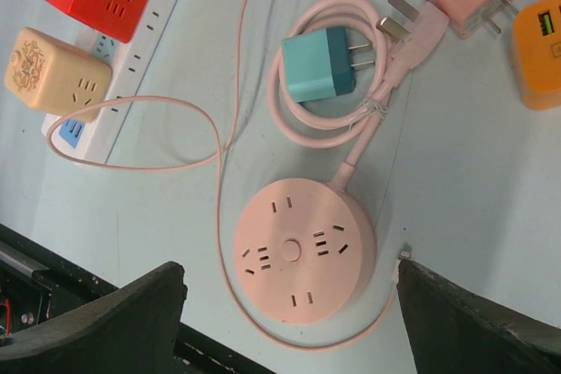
Would a person facing the camera see the white power strip seen at [83, 140] to the left of the teal plug cube seen at [319, 78]?
=> no
After a horizontal flip of the image, would the teal plug cube seen at [319, 78] sit on the right side of the white power strip seen at [83, 140]?
=> no
